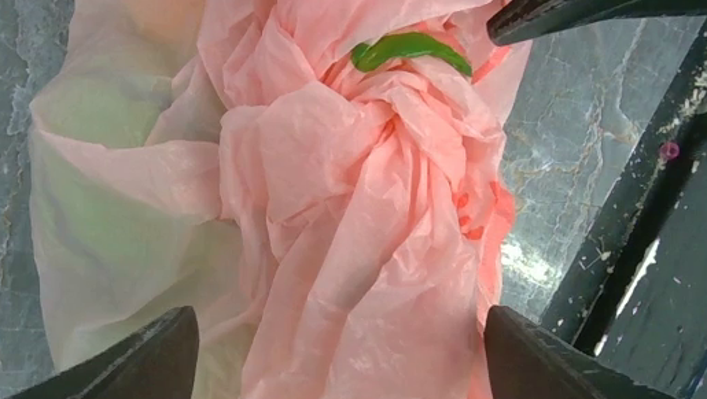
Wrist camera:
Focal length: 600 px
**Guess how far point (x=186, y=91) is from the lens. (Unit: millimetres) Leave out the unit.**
164

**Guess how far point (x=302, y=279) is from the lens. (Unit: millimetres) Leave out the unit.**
143

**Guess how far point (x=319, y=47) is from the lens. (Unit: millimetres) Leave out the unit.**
130

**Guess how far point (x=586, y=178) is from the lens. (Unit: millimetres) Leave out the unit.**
293

